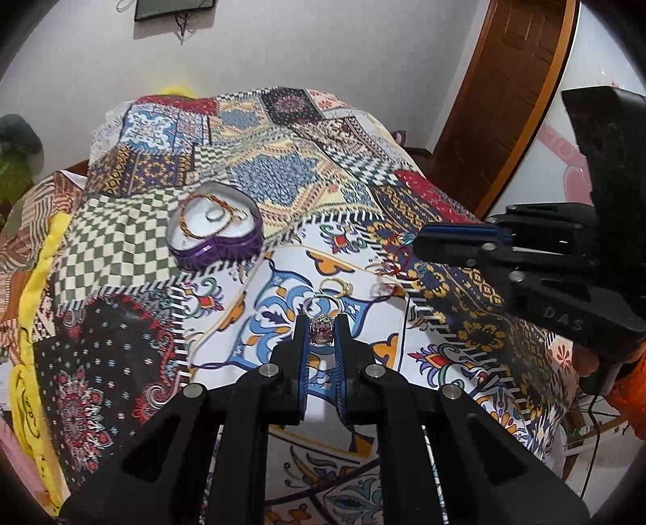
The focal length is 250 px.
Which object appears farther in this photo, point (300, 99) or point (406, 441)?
point (300, 99)

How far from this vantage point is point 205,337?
0.174m

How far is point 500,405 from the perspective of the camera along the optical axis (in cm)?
10.5

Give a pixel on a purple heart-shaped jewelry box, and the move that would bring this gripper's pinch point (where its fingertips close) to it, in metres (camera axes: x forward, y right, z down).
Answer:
(216, 246), offset (0.091, -0.102, -0.048)

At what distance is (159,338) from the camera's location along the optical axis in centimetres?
17.2

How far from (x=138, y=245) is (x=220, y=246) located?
4.55 inches

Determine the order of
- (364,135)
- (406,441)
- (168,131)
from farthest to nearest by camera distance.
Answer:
(364,135)
(168,131)
(406,441)

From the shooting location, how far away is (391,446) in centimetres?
4.8

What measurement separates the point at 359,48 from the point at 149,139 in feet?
4.609

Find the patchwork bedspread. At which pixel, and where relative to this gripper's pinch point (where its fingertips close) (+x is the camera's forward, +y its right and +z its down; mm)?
(283, 170), offset (214, -59, -167)

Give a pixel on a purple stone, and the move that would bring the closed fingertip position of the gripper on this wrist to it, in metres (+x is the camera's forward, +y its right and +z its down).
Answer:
(322,332), offset (0.030, -0.001, 0.013)

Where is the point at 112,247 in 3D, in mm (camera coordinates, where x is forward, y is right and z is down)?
(206, -240, -15)

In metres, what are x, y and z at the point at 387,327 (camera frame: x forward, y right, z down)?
(0.170, 0.046, 0.048)

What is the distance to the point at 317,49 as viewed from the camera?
1034 mm

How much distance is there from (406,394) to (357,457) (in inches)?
2.67

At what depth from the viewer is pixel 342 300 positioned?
0.611 ft

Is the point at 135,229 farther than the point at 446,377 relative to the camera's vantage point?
Yes

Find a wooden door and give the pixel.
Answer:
[513,93]

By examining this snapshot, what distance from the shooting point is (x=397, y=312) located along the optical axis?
18.2cm

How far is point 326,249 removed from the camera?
0.220m

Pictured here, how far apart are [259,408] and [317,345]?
0.094m

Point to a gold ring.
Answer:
(337, 286)
